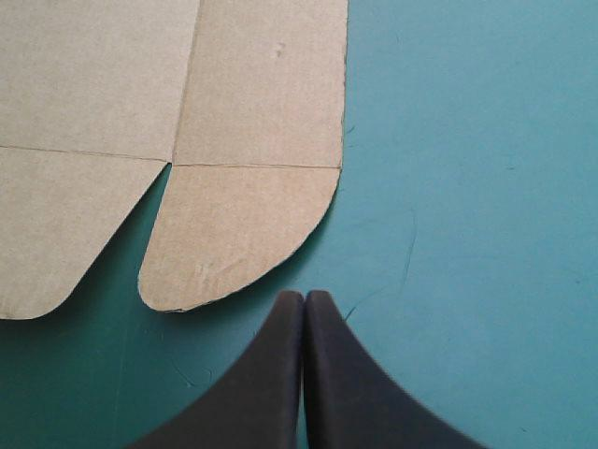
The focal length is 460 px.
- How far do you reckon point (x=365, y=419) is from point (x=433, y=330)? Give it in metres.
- Looks like 0.147 m.
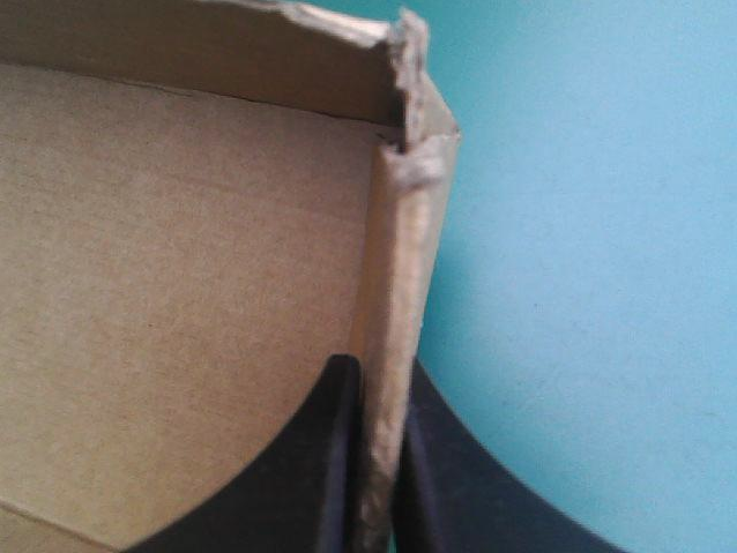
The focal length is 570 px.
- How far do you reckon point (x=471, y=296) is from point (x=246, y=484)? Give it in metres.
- Looks like 0.149 m.
